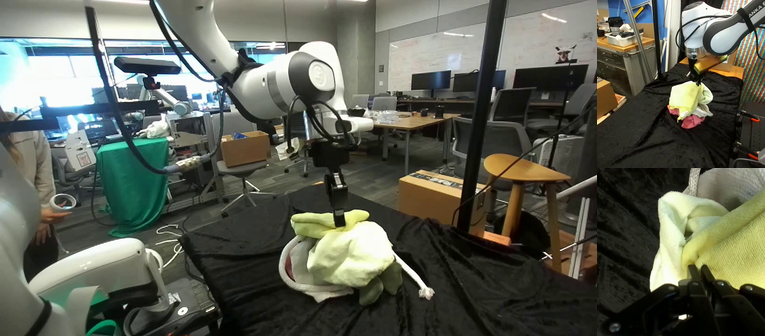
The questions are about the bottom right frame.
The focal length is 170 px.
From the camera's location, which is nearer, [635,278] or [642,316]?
[642,316]

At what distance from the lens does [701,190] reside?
264 mm

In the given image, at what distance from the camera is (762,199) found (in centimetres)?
17.4

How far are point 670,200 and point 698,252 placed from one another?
0.228 feet

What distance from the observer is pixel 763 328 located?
7.7cm

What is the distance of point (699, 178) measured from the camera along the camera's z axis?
10.29 inches

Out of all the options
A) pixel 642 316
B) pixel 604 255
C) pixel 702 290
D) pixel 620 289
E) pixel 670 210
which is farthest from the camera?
pixel 620 289

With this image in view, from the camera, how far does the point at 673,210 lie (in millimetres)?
204

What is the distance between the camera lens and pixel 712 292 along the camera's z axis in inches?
5.22

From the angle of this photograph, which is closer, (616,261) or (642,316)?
(642,316)

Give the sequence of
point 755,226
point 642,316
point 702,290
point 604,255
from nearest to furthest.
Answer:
1. point 642,316
2. point 702,290
3. point 755,226
4. point 604,255

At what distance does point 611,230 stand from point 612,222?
15 millimetres

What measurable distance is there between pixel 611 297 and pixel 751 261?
344 millimetres

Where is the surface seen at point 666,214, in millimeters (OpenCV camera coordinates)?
(-17, -44, 198)

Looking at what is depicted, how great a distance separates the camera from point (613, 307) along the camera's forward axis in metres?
0.41

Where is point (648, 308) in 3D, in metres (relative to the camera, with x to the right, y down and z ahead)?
(-0.019, 0.032, 0.097)

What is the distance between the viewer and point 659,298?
10.7 centimetres

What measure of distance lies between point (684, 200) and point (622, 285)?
0.880ft

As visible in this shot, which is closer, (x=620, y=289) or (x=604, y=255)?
(x=604, y=255)

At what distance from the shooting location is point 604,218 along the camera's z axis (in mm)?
330

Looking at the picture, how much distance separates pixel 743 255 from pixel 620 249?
258 mm

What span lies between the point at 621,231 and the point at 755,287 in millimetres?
279

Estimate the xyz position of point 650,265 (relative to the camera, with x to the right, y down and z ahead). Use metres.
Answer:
(-0.063, 0.027, 0.351)
